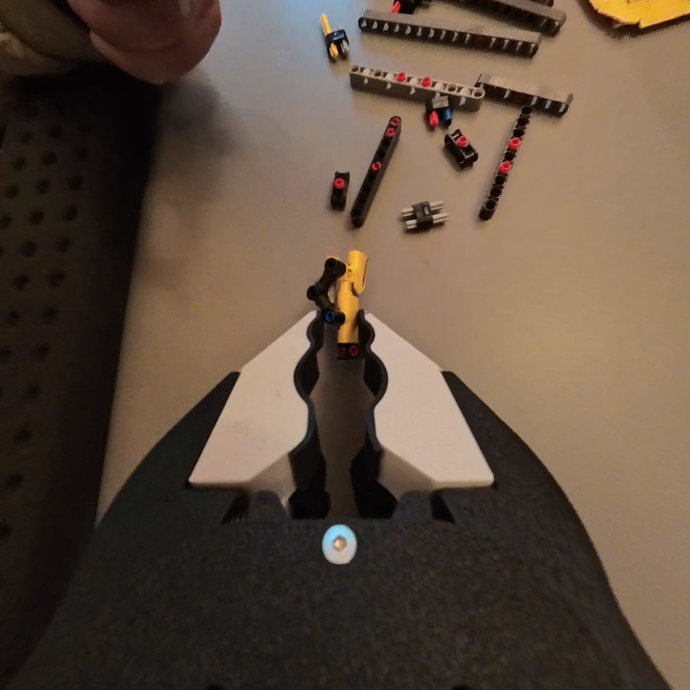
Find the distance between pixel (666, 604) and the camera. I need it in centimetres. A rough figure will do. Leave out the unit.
12
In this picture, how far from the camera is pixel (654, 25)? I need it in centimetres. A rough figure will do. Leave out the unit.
17
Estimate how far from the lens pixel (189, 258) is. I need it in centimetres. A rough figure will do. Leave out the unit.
18
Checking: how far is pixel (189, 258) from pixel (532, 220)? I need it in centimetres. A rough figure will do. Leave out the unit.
20
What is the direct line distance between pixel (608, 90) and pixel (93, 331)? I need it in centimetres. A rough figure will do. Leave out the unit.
33
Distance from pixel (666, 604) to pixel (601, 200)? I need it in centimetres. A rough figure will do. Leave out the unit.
19
